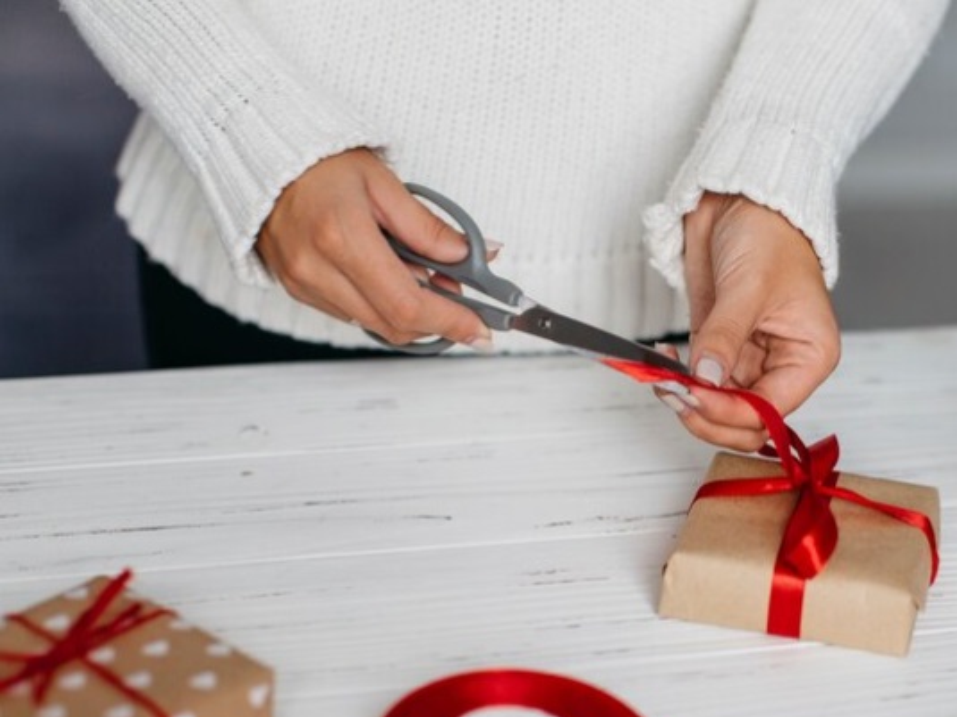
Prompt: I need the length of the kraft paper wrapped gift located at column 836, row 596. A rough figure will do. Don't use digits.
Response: four inches

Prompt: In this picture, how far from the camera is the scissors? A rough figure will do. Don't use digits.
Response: forty-three inches

